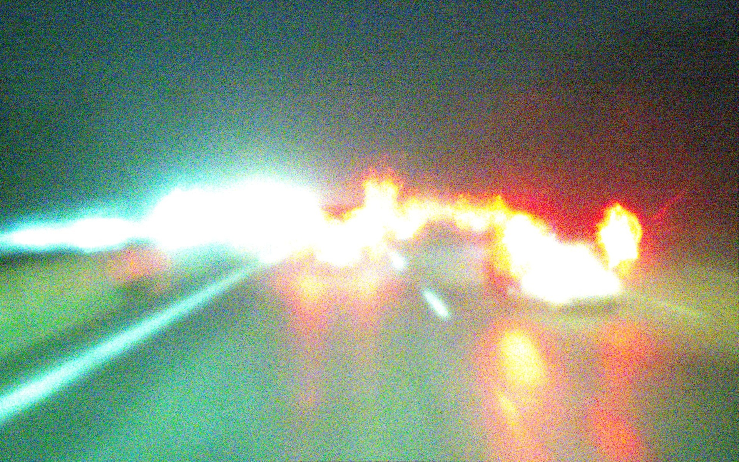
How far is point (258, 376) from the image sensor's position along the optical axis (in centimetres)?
1139

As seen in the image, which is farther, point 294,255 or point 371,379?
point 294,255

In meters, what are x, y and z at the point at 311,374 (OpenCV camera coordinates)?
(-0.52, 1.37, 12.30)

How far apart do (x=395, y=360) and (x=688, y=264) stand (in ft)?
20.7

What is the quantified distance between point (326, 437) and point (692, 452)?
237 centimetres

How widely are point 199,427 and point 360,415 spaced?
1.28 m

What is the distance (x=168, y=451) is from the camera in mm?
8336

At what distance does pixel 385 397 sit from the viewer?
10782 millimetres

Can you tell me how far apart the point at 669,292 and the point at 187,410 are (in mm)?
9817

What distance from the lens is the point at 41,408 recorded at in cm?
1018

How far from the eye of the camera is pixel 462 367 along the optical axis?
42.1 ft

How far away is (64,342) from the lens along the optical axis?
14742 millimetres

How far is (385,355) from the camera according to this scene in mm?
13617

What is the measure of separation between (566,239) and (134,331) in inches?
235

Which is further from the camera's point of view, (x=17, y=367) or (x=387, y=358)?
(x=387, y=358)

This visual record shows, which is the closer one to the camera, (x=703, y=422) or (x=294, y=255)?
(x=703, y=422)

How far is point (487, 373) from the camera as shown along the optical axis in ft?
40.6

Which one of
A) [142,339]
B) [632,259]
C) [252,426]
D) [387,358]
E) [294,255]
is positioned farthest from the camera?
[294,255]

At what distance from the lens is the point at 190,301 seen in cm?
2069

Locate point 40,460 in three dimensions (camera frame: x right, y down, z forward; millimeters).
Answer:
(-1942, 1385, 7850)

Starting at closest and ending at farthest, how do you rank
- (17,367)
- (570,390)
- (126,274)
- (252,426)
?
(252,426)
(570,390)
(17,367)
(126,274)

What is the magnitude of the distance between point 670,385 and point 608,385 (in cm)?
53

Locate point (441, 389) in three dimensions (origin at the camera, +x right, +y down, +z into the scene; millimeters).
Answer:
(628, 1367, 11104)
